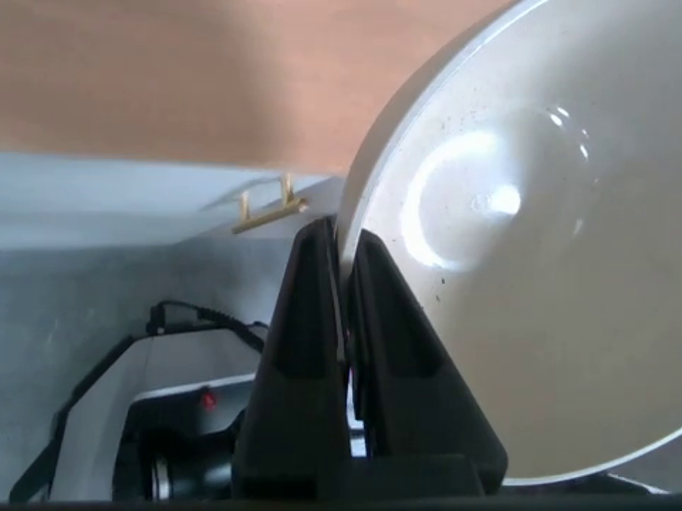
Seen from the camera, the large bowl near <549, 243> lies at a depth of 6.7 in.
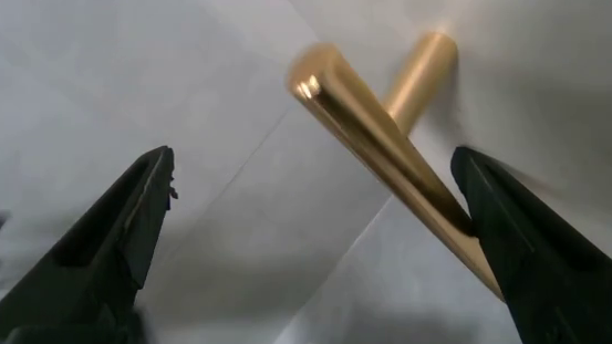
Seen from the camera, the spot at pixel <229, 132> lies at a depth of 22.0 in.
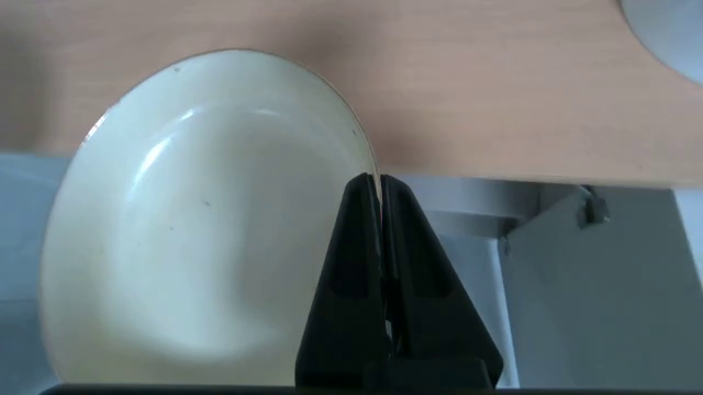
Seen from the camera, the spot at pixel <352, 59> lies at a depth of 11.4 in.
